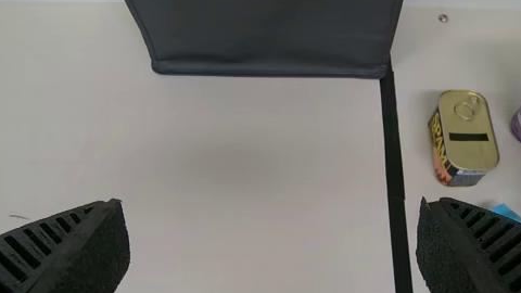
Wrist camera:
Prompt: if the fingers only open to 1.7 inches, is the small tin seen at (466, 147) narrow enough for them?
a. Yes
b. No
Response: b

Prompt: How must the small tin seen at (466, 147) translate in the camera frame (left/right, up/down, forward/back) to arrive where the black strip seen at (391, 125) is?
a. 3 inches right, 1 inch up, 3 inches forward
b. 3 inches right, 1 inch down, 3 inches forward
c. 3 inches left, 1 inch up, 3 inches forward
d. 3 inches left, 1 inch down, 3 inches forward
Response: c

